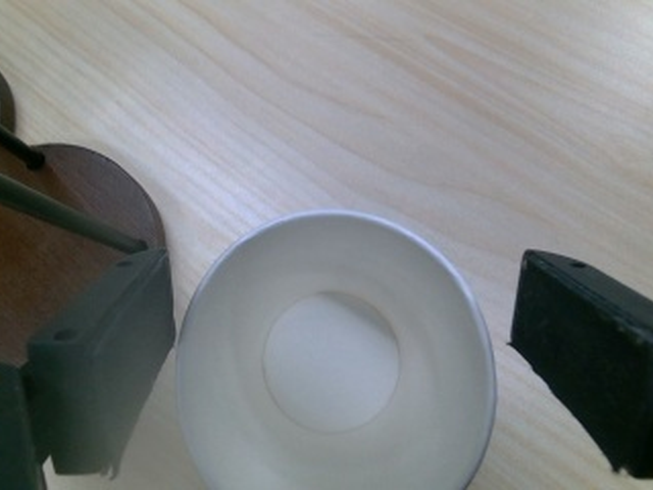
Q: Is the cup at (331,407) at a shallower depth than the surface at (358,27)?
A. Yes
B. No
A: A. Yes
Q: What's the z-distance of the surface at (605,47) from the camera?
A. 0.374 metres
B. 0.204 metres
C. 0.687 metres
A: B. 0.204 metres
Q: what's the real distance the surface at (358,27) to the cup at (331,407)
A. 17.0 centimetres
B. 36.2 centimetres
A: A. 17.0 centimetres
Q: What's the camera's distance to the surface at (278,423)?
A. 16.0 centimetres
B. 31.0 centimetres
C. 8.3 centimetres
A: A. 16.0 centimetres
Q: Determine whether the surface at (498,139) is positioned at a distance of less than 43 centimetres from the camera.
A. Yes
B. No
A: A. Yes
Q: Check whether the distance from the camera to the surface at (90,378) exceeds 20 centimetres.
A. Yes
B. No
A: B. No
